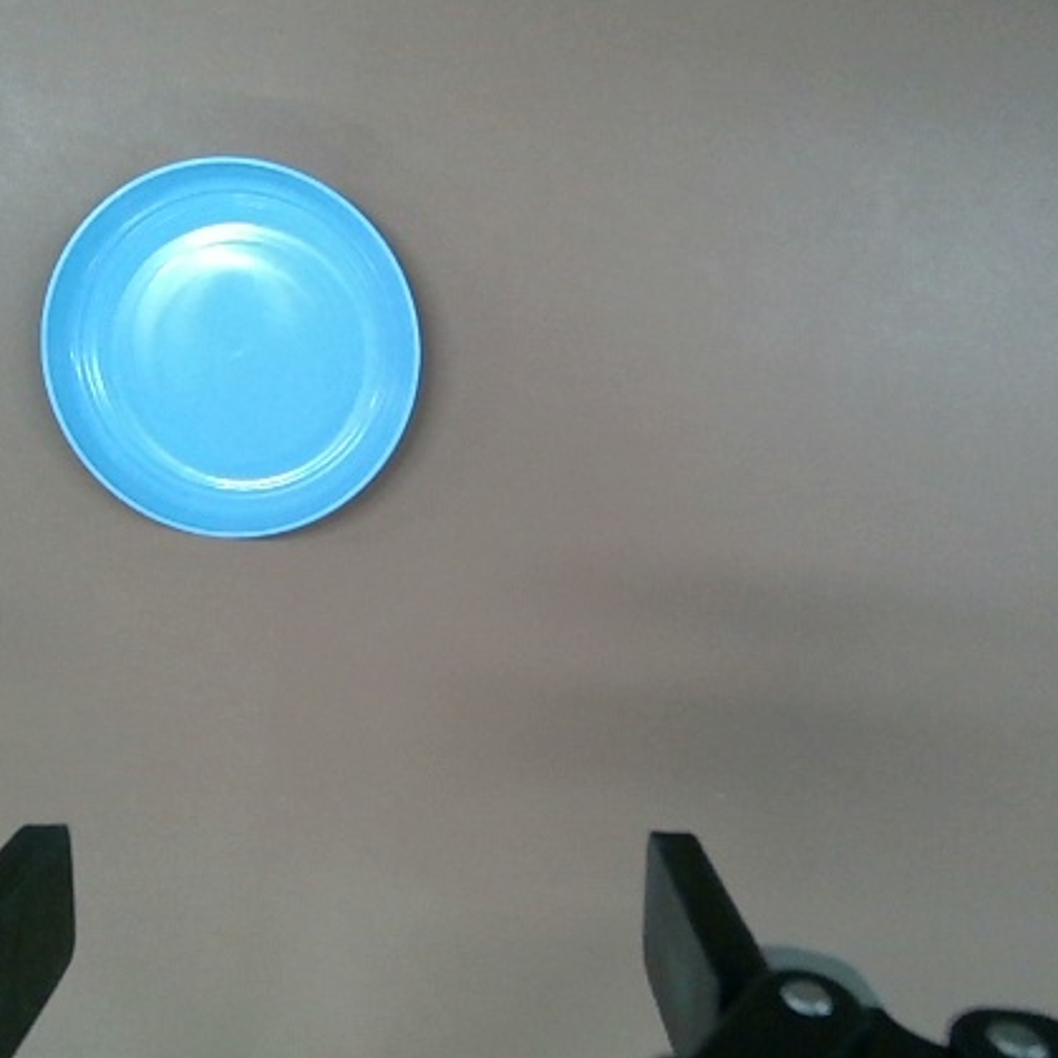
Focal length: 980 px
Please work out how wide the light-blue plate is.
That'd be about 19.9 centimetres.

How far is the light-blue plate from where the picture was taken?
It's 52.8 centimetres away.

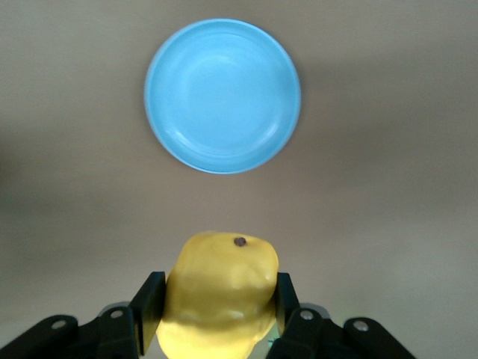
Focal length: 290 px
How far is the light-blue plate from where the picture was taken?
It's 38.2 centimetres away.

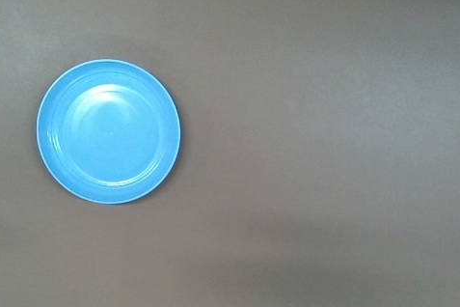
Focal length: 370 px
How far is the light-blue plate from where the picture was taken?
It's 53.1 centimetres away.

